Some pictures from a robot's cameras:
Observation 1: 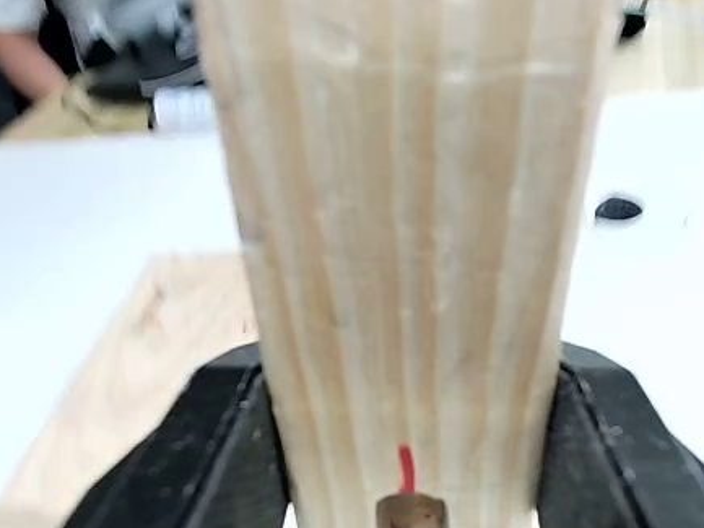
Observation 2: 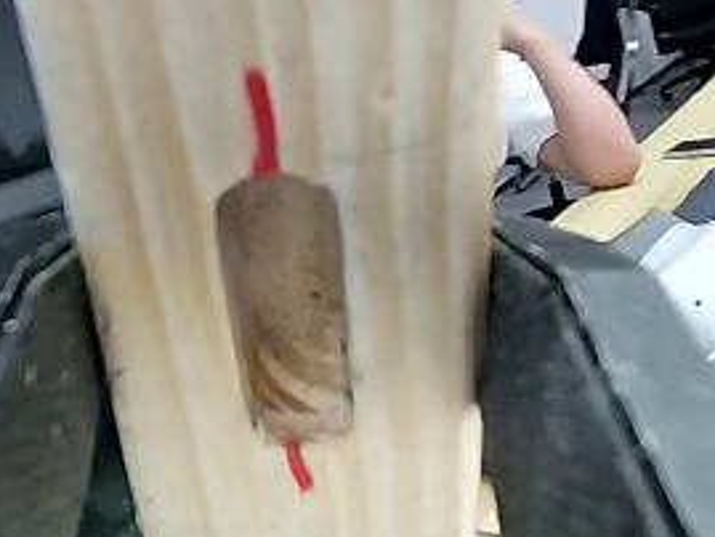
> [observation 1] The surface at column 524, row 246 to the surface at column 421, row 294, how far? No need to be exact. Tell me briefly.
Around 14 mm, point to point.
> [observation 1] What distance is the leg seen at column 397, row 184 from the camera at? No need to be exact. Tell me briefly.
It's 59 mm away.
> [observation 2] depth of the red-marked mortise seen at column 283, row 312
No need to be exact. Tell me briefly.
I'd estimate 83 mm.
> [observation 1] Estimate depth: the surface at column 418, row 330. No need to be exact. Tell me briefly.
63 mm, roughly.
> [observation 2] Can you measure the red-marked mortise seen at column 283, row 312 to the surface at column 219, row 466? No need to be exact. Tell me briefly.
My estimate is 22 mm.
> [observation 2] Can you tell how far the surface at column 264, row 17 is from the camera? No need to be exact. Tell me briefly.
Looks like 67 mm.
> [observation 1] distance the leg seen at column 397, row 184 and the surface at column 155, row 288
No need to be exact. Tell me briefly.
Somewhere around 346 mm.
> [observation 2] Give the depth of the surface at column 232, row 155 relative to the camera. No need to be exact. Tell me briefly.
About 73 mm from the camera.
